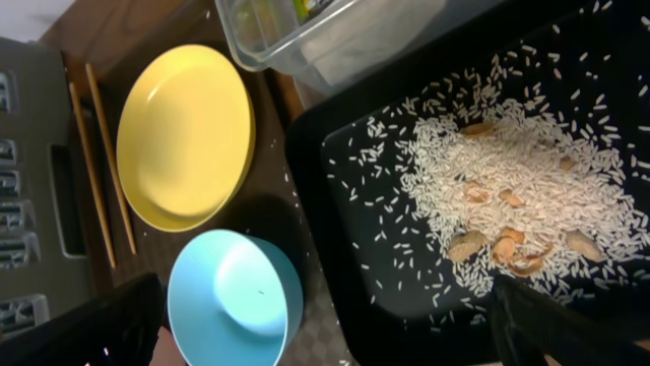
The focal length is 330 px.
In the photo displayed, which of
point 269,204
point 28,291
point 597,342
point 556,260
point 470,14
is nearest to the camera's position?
point 597,342

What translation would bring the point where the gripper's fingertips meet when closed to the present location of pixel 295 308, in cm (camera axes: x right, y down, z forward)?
(-2.0, 5.9, 15.0)

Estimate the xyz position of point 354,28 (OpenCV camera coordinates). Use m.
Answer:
(0.019, -0.087, 0.187)

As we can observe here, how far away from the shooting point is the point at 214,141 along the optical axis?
0.321m

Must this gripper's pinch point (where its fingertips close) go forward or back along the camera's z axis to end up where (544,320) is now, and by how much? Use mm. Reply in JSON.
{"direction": "back", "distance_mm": 20}

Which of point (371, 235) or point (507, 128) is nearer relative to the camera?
point (507, 128)

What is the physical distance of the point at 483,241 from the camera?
214 millimetres

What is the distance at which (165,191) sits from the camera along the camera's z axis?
34.7 cm

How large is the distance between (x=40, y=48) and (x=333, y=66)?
45.9cm

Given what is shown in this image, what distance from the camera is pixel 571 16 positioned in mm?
201

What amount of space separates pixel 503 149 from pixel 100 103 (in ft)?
1.412

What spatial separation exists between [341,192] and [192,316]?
0.165 m

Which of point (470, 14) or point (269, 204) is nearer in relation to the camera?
point (470, 14)

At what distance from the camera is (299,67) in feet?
0.679

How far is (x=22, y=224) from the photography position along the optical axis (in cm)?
35.8

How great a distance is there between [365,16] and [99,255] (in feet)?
1.311

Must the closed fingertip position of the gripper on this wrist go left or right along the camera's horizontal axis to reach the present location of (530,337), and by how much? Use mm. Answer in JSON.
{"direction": "right", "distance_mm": 51}

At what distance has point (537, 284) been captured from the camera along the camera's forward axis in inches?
7.88

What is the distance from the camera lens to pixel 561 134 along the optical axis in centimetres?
19.9

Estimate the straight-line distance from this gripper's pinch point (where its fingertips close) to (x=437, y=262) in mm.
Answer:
157

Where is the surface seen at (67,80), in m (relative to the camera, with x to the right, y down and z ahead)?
(-0.359, -0.142, 0.461)

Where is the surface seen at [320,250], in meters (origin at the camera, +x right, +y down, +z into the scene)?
(-0.001, 0.049, 0.235)

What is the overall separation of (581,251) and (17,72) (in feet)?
1.987

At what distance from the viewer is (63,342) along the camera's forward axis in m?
0.059

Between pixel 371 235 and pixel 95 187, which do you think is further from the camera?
pixel 95 187

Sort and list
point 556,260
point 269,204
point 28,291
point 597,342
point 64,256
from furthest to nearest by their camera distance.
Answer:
1. point 64,256
2. point 28,291
3. point 269,204
4. point 556,260
5. point 597,342

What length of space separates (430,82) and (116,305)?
22.6 cm
